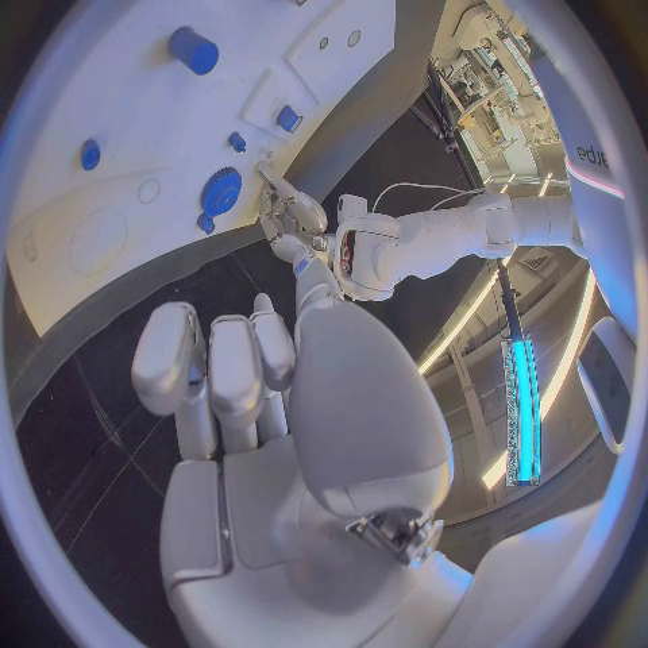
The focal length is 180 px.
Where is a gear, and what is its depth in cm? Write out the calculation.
Position in the image: (222, 189)
Edge pixels: (209, 216), (232, 169)
Apparent size = √((232 - 209)² + (216 - 169)²) = 52 px
Physical size ≈ 5.8 cm
Distance from the camera = focal length × physical size / apparent size = 180 × 5.8 / 52 = 20.1 cm
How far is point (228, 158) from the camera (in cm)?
17.2
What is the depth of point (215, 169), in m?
0.168
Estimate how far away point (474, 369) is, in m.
2.157
